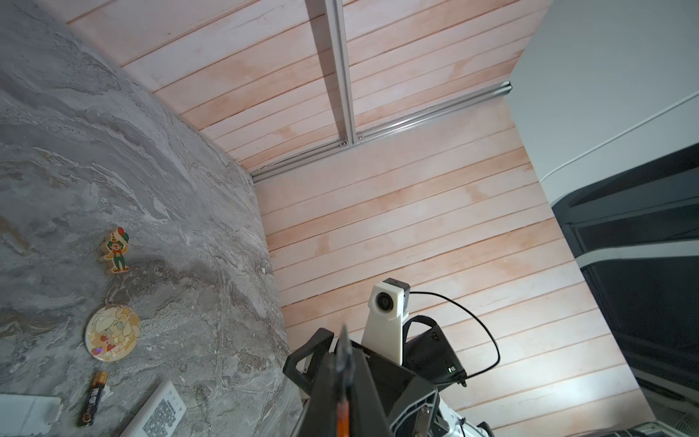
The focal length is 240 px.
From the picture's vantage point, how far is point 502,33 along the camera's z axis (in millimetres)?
650

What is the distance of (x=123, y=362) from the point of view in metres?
0.278

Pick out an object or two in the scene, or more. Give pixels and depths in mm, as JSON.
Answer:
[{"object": "round badge", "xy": [112, 332], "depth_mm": 270}]

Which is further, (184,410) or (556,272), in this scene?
(556,272)

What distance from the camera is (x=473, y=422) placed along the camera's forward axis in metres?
0.724

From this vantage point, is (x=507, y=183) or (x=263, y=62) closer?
(x=263, y=62)

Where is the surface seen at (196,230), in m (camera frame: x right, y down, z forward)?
(-0.281, 0.009, 0.473)

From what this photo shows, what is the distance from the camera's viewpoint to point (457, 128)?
0.863 meters

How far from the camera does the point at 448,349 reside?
0.309 metres

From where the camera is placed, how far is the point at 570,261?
2.513ft

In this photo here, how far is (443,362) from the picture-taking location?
12.04 inches

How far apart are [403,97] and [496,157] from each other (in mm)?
377

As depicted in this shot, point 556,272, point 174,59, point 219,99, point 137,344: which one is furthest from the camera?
point 556,272

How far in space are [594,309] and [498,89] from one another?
0.719m

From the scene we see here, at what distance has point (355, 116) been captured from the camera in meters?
0.775

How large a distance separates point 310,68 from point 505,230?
29.31 inches

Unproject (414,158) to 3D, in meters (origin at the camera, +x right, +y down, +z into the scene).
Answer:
(0.255, -0.222, 0.866)

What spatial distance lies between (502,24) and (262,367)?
980mm
